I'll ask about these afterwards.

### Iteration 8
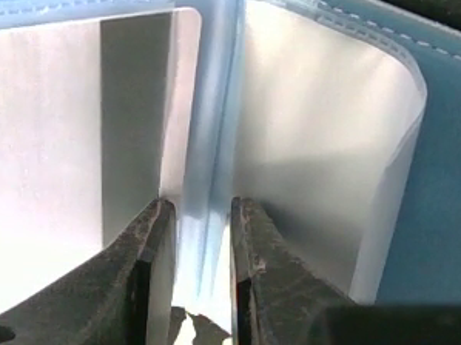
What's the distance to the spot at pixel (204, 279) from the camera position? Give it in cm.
Approximately 16 centimeters.

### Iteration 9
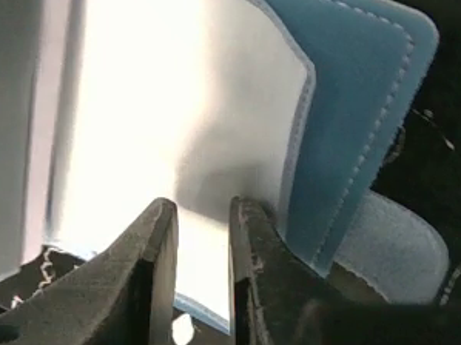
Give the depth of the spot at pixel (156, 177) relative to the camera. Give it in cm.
Approximately 15 centimeters.

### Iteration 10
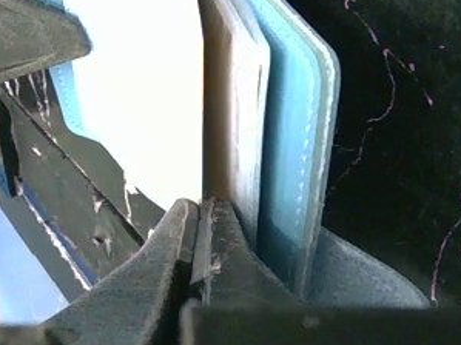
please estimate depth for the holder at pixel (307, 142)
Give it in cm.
Approximately 12 centimeters.

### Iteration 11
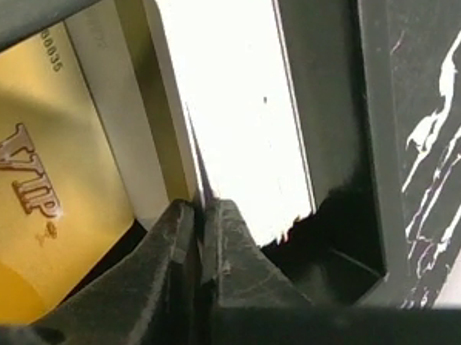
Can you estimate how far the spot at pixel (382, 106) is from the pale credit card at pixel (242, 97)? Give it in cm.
Approximately 3 centimeters.
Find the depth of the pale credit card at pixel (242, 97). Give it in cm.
Approximately 15 centimeters.
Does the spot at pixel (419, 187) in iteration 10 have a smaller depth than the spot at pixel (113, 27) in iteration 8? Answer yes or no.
No.

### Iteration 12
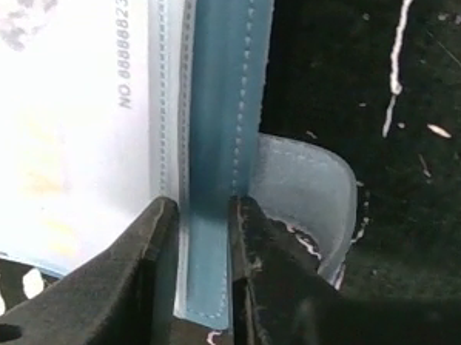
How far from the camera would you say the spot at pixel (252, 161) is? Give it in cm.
Approximately 14 centimeters.
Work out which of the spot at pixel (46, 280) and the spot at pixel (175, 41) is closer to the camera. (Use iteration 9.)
The spot at pixel (175, 41).
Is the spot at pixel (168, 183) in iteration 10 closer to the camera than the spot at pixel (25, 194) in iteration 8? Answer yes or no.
No.
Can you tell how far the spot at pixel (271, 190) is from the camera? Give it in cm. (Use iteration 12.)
Approximately 14 centimeters.
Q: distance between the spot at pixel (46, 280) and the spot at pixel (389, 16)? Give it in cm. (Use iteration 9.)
Approximately 15 centimeters.
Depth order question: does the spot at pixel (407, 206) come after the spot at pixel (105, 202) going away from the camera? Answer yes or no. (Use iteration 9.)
No.
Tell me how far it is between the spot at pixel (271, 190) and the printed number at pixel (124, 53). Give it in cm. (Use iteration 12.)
Approximately 4 centimeters.
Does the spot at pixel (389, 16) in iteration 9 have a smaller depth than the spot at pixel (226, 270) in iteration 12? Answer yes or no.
Yes.
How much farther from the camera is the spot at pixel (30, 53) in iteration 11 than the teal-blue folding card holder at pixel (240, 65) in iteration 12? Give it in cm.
2 centimeters.
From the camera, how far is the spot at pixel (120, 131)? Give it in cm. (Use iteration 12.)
Approximately 15 centimeters.
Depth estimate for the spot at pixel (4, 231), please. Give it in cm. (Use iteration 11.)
Approximately 16 centimeters.
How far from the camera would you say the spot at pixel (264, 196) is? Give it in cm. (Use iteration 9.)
Approximately 14 centimeters.
